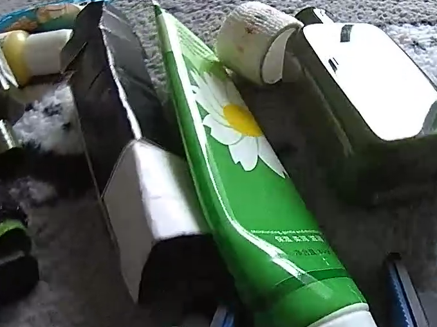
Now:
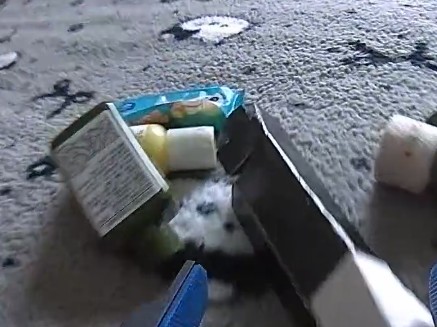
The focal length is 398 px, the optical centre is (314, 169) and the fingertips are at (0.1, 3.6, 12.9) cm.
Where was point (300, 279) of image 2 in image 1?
[97, 174]
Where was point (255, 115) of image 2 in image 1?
[101, 9]
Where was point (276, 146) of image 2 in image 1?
[104, 36]
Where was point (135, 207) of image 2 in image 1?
out of view
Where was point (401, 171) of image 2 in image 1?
[241, 62]
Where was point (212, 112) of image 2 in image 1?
[73, 15]
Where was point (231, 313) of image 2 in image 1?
[48, 215]
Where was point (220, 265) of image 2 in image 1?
[48, 164]
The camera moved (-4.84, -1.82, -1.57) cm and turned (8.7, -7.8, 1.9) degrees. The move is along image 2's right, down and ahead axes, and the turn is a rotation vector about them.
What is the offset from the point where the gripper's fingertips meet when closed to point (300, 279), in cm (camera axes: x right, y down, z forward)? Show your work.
Match in image 1: (97, 174)
Lens distortion: too large to triangulate
Depth by eye ~ 13.7 cm
Right of the camera = (x - centre x) * depth / focal length = (300 - 314) * 13.7 / 398 = -0.5 cm
Down from the camera = (y - centre y) * depth / focal length = (279 - 169) * 13.7 / 398 = 3.8 cm
Offset = (right, down, depth) - fingertips = (-0.5, 3.8, 13.7) - (0.1, 3.6, 12.9) = (-0.6, 0.2, 0.8) cm
If I closed now, would that point be between the fingertips? maybe
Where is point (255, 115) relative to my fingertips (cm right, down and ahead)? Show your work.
Match in image 1: (101, 9)
Lens distortion: too large to triangulate
Depth by eye ~ 18.4 cm
Right of the camera = (x - centre x) * depth / focal length = (255 - 314) * 18.4 / 398 = -2.7 cm
Down from the camera = (y - centre y) * depth / focal length = (115 - 169) * 18.4 / 398 = -2.5 cm
Offset = (right, down, depth) - fingertips = (-2.7, -2.5, 18.4) - (0.1, 3.6, 12.9) = (-2.8, -6.1, 5.5) cm
If I closed now, would that point be between the fingertips? no
